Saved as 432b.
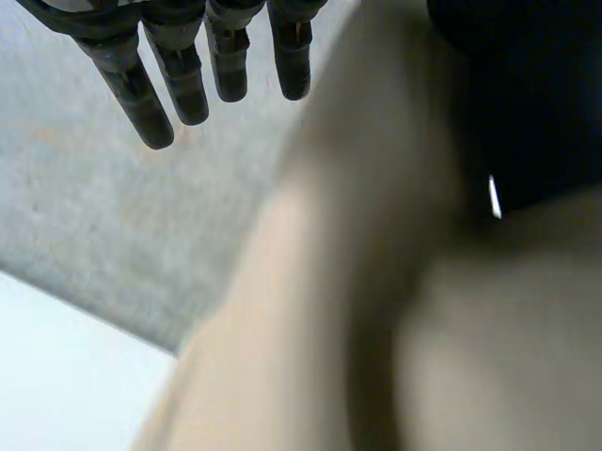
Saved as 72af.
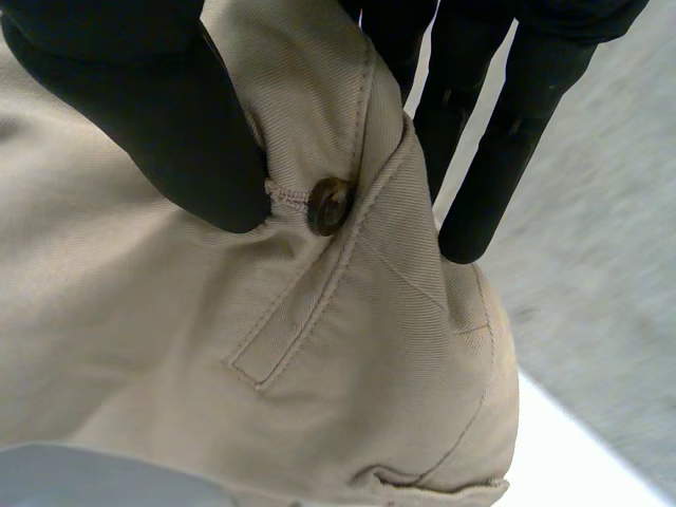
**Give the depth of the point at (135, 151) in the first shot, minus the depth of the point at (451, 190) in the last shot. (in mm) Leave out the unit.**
-104

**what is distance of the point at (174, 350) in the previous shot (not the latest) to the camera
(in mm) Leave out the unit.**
591

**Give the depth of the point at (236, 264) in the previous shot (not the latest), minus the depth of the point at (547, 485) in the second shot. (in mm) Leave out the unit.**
163

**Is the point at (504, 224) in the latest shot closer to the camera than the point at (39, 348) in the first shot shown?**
no

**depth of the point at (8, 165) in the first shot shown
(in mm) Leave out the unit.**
559

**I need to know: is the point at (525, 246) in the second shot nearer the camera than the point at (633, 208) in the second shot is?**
no

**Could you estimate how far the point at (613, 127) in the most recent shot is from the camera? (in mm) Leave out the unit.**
529

